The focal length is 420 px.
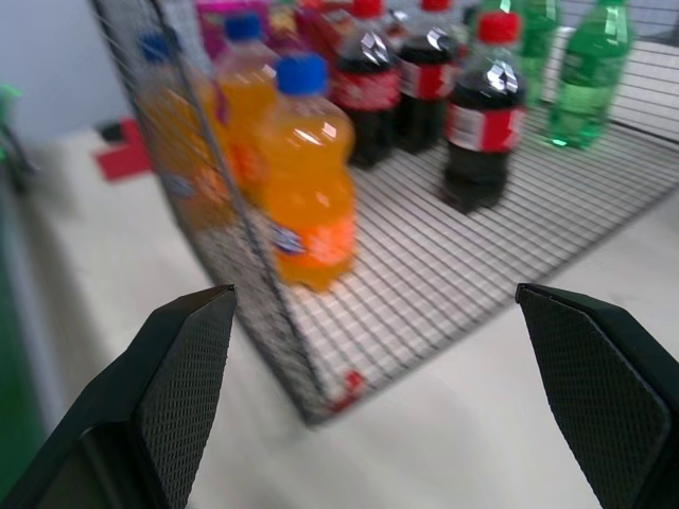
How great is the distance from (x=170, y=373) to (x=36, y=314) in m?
0.200

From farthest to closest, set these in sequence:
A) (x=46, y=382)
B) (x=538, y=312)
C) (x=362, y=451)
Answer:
(x=362, y=451)
(x=46, y=382)
(x=538, y=312)

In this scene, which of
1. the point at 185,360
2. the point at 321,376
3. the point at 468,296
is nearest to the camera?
the point at 185,360

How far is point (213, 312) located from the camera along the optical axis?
8.8 centimetres

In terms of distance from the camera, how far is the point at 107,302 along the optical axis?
31.6cm

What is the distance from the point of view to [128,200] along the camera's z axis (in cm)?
42.2

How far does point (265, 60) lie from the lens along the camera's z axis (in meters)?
0.319

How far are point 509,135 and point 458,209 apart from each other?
8.4 centimetres

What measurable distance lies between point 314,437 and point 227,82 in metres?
0.259

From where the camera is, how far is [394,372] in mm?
256

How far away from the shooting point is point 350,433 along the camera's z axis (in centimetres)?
22.8

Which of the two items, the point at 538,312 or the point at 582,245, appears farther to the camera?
the point at 582,245

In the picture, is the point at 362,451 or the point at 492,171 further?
the point at 492,171

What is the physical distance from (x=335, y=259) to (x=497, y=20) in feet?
0.657

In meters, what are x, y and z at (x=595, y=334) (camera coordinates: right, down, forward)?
(0.045, 0.014, 0.073)

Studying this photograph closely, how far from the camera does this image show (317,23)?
50.5 cm

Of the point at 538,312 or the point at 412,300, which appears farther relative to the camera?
the point at 412,300

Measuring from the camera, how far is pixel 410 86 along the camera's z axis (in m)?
0.401

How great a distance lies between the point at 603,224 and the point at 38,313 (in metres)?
0.413

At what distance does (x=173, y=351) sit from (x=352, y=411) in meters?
0.188

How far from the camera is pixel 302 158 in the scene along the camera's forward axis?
0.800 ft

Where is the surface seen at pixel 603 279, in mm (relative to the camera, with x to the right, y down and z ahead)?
(194, 16, 305)

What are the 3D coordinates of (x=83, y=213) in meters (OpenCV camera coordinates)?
(-0.252, -0.043, 0.408)
